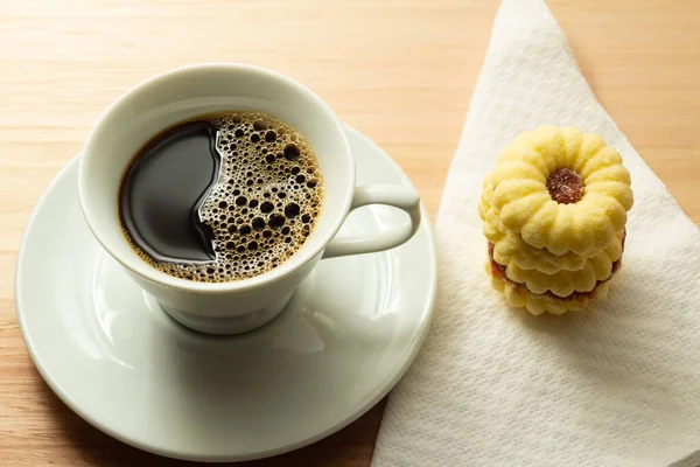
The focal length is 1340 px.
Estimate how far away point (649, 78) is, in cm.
51.8
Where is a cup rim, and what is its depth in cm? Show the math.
Position in the image: (214, 286)
Edges: (78, 190), (354, 183)
Span in the image = sqrt((354 - 78)^2 + (190 - 183)^2) = 276 px
True span ≈ 8.1 cm
Distance from the camera = focal length * true span / span in the image = 1340 * 8.1 / 276 = 39.3 cm
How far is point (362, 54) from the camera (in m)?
0.52
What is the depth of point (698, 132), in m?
0.51
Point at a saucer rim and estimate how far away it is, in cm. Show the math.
Position in the image: (259, 453)
Edges: (32, 355), (431, 323)
Span in the image = sqrt((431 - 32)^2 + (355 - 323)^2) = 400 px
True span ≈ 12.9 cm
Distance from the camera = focal length * true span / span in the image = 1340 * 12.9 / 400 = 43.2 cm
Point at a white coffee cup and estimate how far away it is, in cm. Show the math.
Position in the image: (211, 98)
Edges: (85, 143), (405, 241)
Span in the image = sqrt((405 - 85)^2 + (241 - 143)^2) = 335 px
True span ≈ 10.5 cm
Distance from the camera = focal length * true span / span in the image = 1340 * 10.5 / 335 = 42.0 cm
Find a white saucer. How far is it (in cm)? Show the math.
Position in the image: (229, 370)
Edges: (26, 339), (425, 335)
Span in the image = sqrt((425 - 26)^2 + (339 - 335)^2) = 399 px
True span ≈ 12.9 cm
Distance from the camera = focal length * true span / span in the image = 1340 * 12.9 / 399 = 43.3 cm
